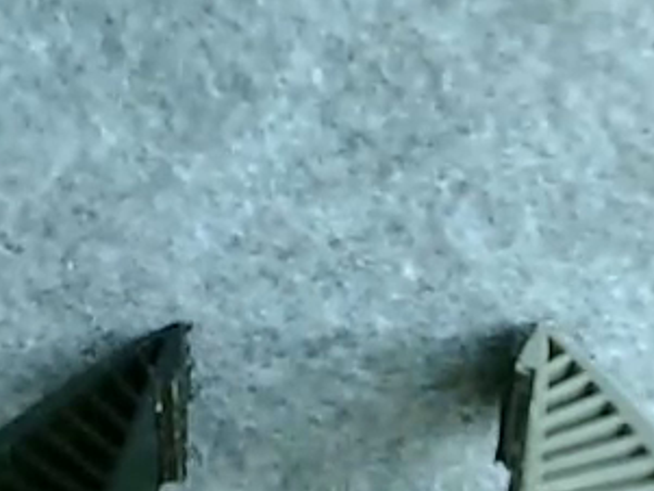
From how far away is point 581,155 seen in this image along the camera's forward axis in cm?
13.5

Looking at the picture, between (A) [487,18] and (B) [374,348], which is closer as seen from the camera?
(A) [487,18]

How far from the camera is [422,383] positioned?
0.149 metres

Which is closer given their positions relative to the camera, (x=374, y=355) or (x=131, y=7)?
(x=131, y=7)

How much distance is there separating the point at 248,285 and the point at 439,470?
1.73 inches

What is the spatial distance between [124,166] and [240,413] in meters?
0.043

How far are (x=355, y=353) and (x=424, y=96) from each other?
0.040 metres

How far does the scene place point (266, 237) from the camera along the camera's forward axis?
0.450 feet

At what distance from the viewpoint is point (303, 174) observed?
133mm

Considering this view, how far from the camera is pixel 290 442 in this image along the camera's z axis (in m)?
0.152

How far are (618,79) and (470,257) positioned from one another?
31mm

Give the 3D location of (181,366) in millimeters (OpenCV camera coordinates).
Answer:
(-19, 16, 126)

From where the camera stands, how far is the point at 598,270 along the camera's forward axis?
0.143 metres

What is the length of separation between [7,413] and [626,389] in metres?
0.093

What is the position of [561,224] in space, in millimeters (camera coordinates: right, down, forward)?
(32, -3, 139)

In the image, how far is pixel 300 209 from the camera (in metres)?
0.136

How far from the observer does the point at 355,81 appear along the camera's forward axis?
128 mm

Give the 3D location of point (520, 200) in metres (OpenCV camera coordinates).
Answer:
(0.026, -0.006, 0.137)

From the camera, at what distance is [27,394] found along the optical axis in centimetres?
14.6

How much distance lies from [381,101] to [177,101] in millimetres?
27
